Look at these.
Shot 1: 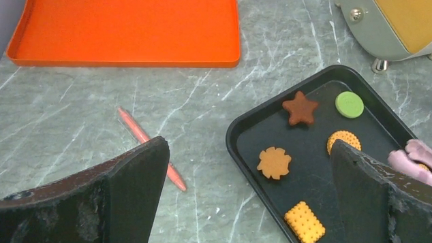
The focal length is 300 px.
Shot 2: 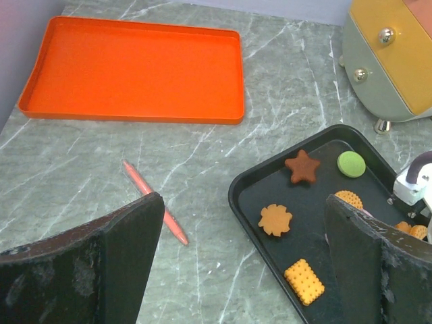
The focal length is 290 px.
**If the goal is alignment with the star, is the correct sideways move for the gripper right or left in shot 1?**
right

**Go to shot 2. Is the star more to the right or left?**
right

